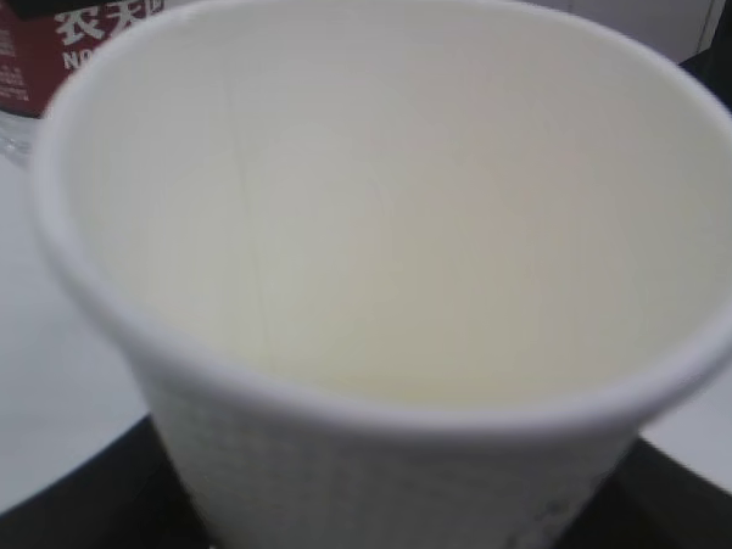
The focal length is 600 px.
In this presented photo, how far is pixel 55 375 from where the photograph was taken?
0.303 m

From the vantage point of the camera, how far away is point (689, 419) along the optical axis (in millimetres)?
275

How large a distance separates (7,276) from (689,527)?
0.386 meters

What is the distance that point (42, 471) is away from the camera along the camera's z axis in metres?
0.262

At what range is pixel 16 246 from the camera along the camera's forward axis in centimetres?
38.5

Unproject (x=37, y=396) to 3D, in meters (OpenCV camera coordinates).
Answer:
(-0.158, 0.058, 0.292)

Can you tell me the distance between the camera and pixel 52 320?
333 mm

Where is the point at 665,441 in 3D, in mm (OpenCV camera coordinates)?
(131, 73, 267)

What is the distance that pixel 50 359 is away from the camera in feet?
1.019

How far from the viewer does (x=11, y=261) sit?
37.3cm

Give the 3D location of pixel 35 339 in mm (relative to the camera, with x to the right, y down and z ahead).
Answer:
(-175, 34, 322)

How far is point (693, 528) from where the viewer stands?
6.8 centimetres

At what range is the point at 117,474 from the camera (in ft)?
0.253

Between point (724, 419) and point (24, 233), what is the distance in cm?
41.4
